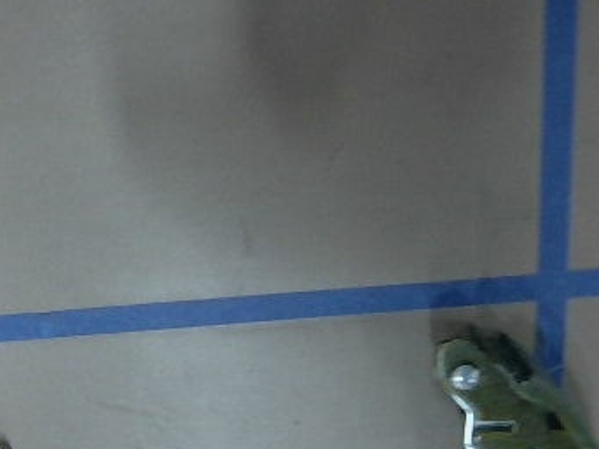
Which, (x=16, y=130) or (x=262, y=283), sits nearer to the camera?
(x=16, y=130)

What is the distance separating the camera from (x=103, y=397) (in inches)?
10.89

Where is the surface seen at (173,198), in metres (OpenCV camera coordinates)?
(-0.040, -0.008, 0.256)

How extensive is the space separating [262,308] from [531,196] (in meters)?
0.09

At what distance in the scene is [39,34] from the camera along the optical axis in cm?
23.7

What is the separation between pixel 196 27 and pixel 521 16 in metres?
0.10

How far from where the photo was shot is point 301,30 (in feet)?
0.80

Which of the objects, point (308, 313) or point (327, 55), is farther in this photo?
point (308, 313)

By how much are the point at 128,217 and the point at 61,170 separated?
0.99 inches

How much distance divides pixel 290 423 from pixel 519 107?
0.13 m

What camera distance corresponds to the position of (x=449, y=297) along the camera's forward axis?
0.900 feet

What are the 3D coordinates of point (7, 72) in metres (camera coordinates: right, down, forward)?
(-0.086, -0.045, 0.240)

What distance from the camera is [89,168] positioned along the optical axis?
251 millimetres

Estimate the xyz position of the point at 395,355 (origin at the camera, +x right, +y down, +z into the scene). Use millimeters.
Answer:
(33, 45, 280)

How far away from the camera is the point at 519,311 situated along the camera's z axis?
278 millimetres

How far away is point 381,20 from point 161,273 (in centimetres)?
10.4

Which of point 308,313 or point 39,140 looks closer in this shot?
point 39,140

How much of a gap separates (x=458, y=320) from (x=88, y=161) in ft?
0.44

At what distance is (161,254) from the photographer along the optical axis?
0.859 ft

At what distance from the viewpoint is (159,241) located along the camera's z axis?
0.26m

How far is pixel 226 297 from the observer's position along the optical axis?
0.881 ft
